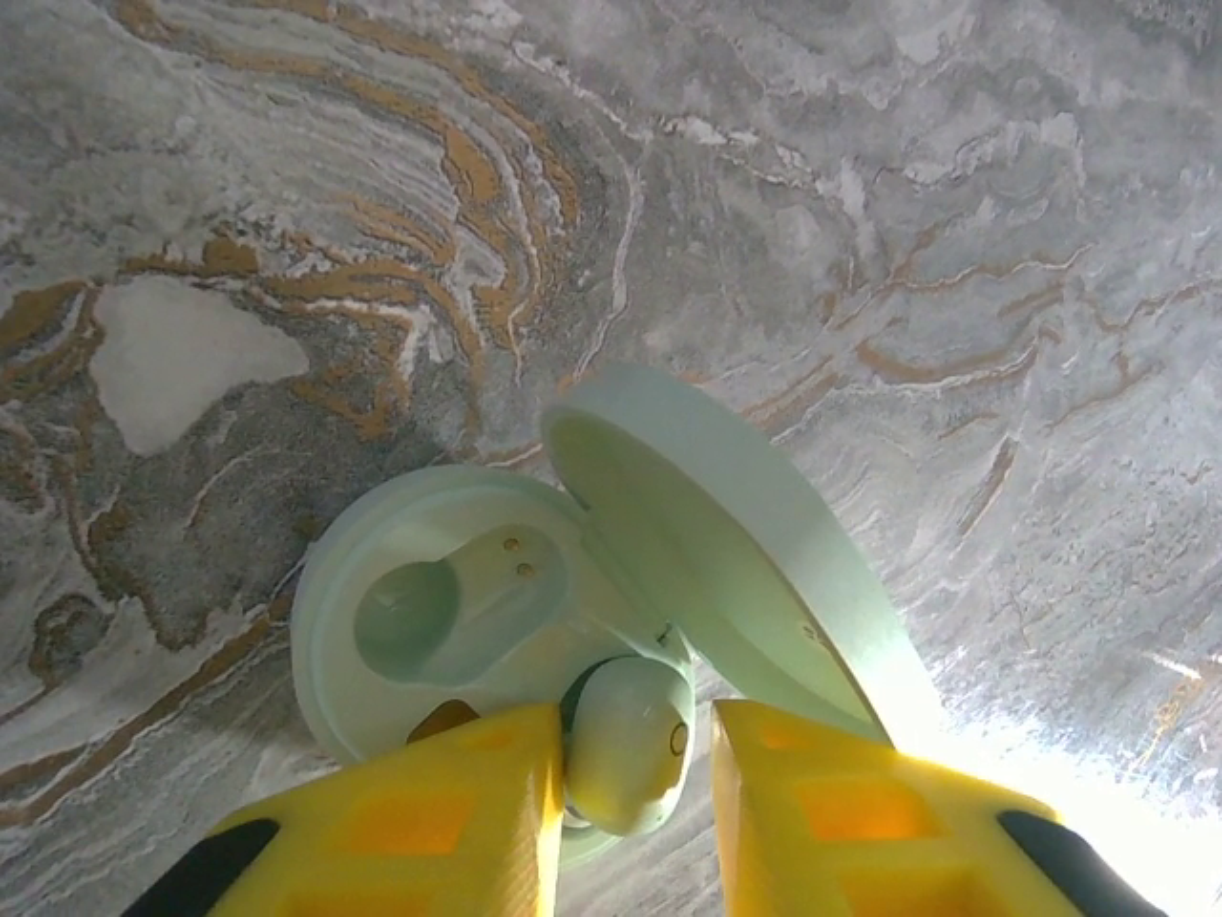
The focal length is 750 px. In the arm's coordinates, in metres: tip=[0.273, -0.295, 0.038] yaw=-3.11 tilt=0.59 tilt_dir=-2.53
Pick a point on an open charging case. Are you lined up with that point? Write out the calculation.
Open charging case: at (384, 526)
Where the gripper would land: (630, 741)
Error right in the picture ~ -0.025 m
Error up in the picture ~ 0.028 m
Picture right, in the arm's axes = (cos(yaw), sin(yaw)) = (cos(-3.11), sin(-3.11)) = (-1.000, -0.032)
Picture up, in the arm's axes = (-sin(yaw), cos(yaw)) = (0.032, -1.000)
Move = error right * picture right + error up * picture up = -0.025 * (-1.000, -0.032) + 0.028 * (0.032, -1.000) = (0.026, -0.027) m
New position = tip + move = (0.273, -0.295) + (0.026, -0.027) = (0.299, -0.322) m
Length of the move = sqrt(0.026**2 + (-0.027)**2) = 0.037 m
Lined up (within 0.02 m)? 0.037 >= 0.02, so no
